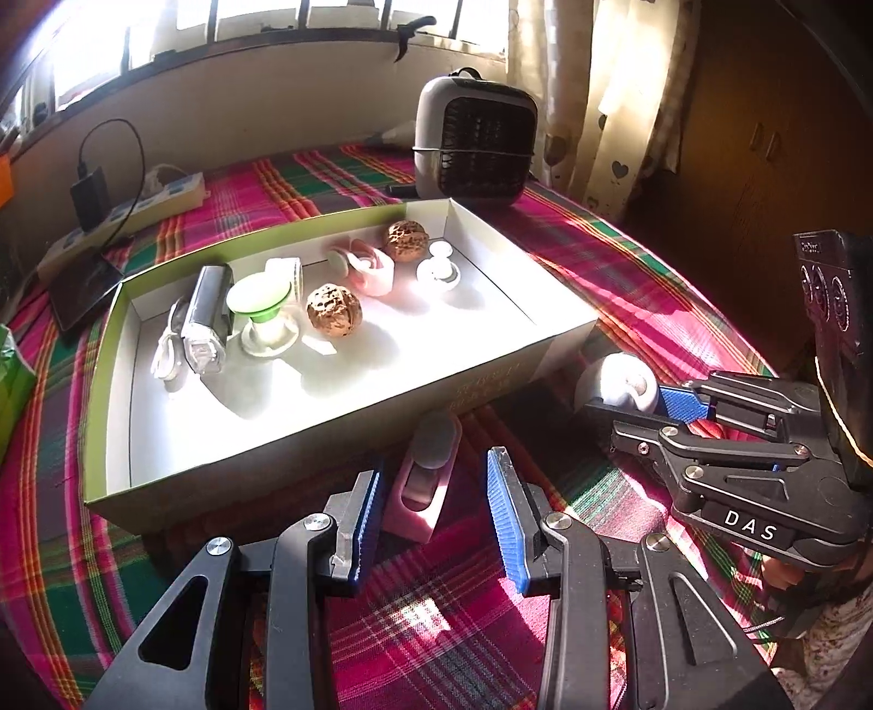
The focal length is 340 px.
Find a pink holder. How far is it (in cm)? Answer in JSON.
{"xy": [416, 499], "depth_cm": 11.1}
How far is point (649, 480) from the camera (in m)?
0.142
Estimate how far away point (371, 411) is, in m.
0.110
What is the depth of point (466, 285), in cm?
21.7
